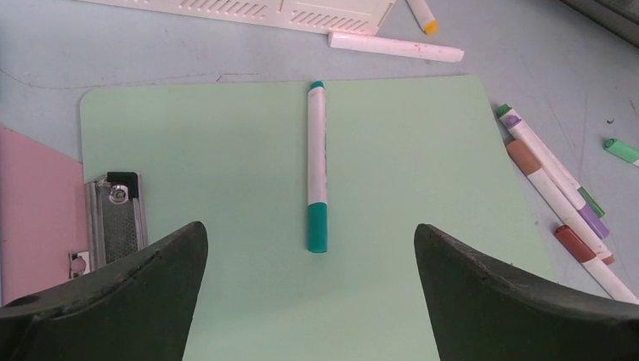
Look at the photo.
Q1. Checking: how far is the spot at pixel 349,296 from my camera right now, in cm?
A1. In camera coordinates, the spot at pixel 349,296 has a depth of 22.7 cm.

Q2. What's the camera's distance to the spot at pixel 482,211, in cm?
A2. In camera coordinates, the spot at pixel 482,211 has a depth of 27.9 cm.

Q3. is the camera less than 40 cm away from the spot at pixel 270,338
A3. Yes.

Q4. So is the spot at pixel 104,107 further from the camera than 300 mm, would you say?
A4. No.

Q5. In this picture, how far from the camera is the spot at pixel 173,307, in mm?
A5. The spot at pixel 173,307 has a depth from the camera of 115 mm.

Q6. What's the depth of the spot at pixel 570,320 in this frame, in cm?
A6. The camera is separated from the spot at pixel 570,320 by 6.0 cm.

